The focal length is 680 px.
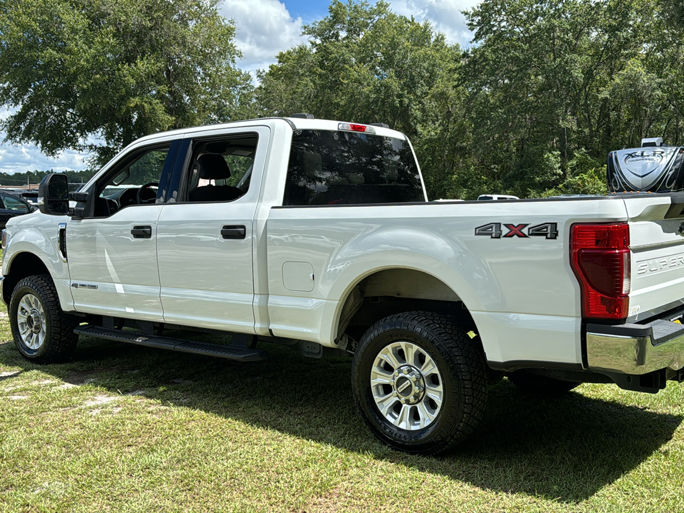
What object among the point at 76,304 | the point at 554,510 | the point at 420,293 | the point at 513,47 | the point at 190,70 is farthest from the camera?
the point at 190,70

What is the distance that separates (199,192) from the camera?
17.3ft

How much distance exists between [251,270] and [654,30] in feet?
91.1

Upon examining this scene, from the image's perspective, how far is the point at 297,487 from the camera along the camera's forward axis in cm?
363

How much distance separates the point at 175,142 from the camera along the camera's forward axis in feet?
18.1

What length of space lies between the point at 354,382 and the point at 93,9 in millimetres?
30886

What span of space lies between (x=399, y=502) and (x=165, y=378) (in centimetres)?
308

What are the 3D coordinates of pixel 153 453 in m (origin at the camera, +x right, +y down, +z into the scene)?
(-1.12, 1.18, 4.14)

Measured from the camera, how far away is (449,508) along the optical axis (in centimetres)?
334

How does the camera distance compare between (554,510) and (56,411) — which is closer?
(554,510)

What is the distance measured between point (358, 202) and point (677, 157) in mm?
8369

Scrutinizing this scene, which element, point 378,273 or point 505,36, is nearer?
point 378,273

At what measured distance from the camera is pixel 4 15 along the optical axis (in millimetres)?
29932

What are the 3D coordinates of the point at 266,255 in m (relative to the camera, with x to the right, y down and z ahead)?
(-0.51, -0.01, 4.63)

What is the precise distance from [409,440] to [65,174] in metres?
4.03

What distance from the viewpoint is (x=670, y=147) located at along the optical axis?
1156 cm

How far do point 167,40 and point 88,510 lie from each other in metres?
31.0

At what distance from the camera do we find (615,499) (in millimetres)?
3374

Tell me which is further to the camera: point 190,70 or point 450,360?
point 190,70

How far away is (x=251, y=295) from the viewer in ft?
15.6

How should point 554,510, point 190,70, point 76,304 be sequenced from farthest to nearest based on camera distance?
point 190,70, point 76,304, point 554,510

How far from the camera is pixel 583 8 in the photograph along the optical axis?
1065 inches

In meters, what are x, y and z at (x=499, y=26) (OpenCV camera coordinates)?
(6.53, -9.56, 28.08)
